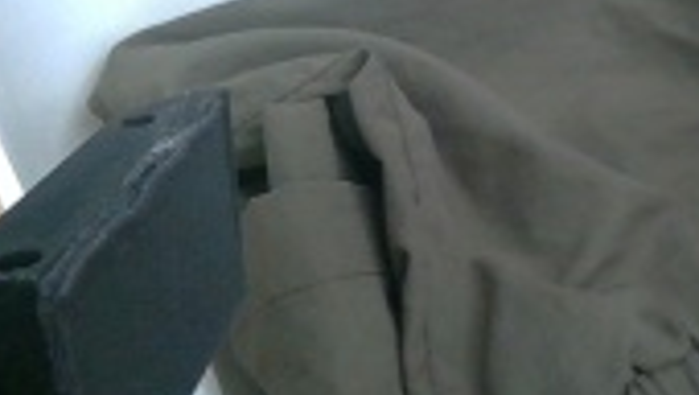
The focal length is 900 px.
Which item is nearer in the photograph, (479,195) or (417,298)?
(417,298)

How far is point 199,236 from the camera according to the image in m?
0.092

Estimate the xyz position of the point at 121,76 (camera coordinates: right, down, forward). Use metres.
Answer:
(-0.048, -0.027, 0.202)

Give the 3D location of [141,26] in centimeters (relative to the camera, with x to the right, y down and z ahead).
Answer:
(-4.7, -4.0, 21.3)

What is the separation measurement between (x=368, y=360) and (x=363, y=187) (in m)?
0.033

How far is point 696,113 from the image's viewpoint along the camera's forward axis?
23.8cm

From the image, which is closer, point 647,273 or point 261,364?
point 261,364

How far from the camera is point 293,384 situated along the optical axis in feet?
0.531

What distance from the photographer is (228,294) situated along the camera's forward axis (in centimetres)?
10.0

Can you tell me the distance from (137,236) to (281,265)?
0.277ft

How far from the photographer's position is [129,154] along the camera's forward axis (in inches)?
3.46

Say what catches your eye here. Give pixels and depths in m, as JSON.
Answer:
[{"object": "garment", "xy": [692, 80], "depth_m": 0.244}]

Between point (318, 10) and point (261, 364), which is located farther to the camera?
point (318, 10)

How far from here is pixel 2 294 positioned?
0.069 meters

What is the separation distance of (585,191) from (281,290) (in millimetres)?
73

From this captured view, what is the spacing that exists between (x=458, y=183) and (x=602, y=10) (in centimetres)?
8.4

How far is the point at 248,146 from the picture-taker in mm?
179

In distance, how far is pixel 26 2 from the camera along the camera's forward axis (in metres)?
0.187
